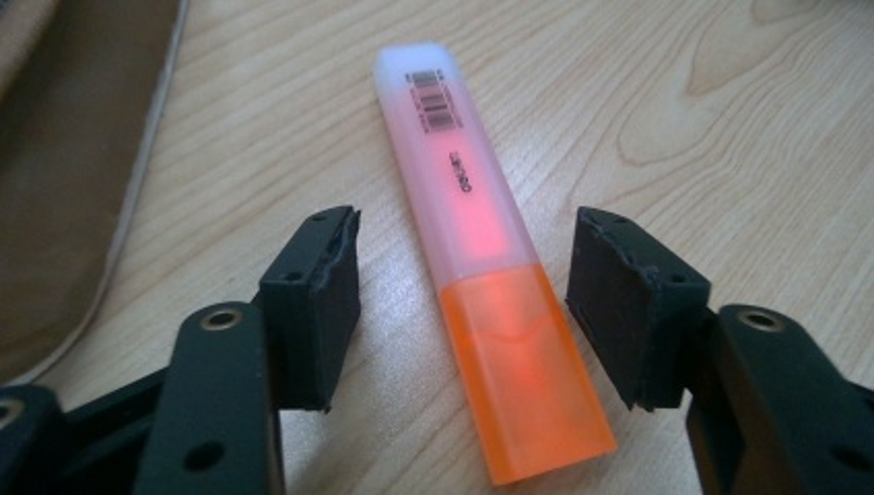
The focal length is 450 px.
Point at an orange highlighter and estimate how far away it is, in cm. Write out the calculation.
Location: (481, 269)
Opposite edges: (429, 271), (531, 240)
Size in the image = sqrt((531 - 429)^2 + (271 - 240)^2) = 107 px
True size ≈ 2.5 cm
Depth = focal length * true size / size in the image = 450 * 2.5 / 107 = 10.5 cm
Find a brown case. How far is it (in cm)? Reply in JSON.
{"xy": [62, 155], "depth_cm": 10.0}
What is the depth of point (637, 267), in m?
0.074
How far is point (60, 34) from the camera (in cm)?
10.3
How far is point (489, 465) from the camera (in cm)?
8.7
